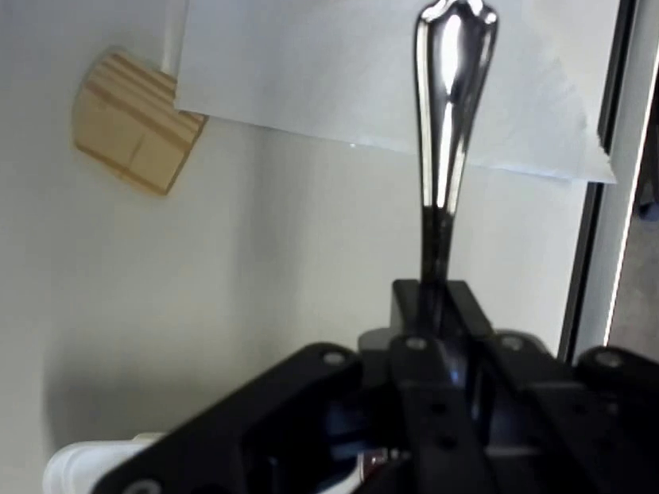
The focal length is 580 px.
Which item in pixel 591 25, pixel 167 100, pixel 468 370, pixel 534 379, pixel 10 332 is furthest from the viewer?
pixel 10 332

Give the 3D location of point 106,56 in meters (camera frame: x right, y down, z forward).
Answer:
(-0.126, -0.108, 0.331)

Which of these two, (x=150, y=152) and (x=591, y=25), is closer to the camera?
(x=591, y=25)

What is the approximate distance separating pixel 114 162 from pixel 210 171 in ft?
0.19

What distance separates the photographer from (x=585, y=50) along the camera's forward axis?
0.985 ft

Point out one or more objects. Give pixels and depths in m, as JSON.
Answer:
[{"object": "spoon", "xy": [443, 148], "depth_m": 0.158}, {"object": "white paper", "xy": [319, 59], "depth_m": 0.316}]

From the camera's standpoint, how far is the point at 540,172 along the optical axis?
30.8 centimetres

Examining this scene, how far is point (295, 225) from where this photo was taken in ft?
1.08

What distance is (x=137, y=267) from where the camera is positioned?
34.4cm

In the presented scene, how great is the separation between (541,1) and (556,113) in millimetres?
56

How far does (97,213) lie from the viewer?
1.125ft

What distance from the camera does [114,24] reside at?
33.0 centimetres

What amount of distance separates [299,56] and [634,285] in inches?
40.38

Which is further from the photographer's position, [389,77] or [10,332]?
[10,332]

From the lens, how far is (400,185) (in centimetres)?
32.0

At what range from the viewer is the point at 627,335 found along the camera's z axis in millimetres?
1137

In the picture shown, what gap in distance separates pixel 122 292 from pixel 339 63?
183 mm

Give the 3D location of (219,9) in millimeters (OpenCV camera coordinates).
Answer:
(-60, -129, 320)
